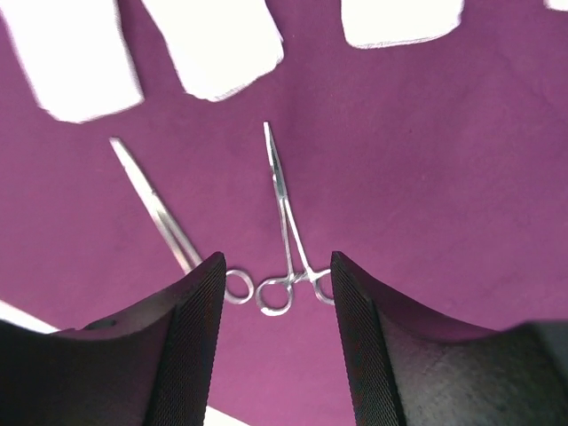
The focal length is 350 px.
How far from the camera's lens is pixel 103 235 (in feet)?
0.697

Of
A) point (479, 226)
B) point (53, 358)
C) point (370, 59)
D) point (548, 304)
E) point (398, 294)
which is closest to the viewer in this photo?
point (53, 358)

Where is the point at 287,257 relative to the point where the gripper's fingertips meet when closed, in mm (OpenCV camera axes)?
(6, 9, 68)

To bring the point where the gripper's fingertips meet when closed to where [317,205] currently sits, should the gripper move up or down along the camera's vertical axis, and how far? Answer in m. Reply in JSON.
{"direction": "up", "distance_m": 0.024}

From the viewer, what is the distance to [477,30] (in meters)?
0.165

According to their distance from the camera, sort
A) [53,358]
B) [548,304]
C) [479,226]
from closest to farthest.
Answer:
1. [53,358]
2. [479,226]
3. [548,304]

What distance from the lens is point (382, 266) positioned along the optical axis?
0.219 metres

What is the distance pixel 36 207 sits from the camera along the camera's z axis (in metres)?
0.205

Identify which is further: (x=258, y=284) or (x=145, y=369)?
(x=258, y=284)

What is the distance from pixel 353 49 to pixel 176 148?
107 mm

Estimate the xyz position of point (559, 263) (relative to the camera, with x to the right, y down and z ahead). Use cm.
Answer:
(17.8, 3.3, 21.6)

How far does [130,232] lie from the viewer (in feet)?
0.694

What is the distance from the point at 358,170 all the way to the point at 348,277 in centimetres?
9.5

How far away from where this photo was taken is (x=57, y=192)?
0.201 meters

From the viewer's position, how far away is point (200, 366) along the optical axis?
0.341 ft

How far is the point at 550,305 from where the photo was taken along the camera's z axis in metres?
0.230

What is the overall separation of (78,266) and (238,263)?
0.343ft

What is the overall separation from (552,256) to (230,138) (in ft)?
0.696

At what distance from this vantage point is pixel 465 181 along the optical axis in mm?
196

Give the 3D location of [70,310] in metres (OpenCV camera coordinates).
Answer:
(-0.145, 0.068, 0.235)

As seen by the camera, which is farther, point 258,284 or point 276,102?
point 258,284

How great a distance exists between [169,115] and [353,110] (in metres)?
0.098

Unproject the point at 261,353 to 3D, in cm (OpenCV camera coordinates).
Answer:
(-1.4, 10.4, 25.0)

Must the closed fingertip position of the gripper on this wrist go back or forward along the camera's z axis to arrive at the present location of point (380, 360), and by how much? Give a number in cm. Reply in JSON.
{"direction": "back", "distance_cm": 7.2}

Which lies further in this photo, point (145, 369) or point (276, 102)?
point (276, 102)

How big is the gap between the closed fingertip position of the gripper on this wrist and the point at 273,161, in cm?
6.5

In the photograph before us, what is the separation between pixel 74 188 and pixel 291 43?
0.148 meters
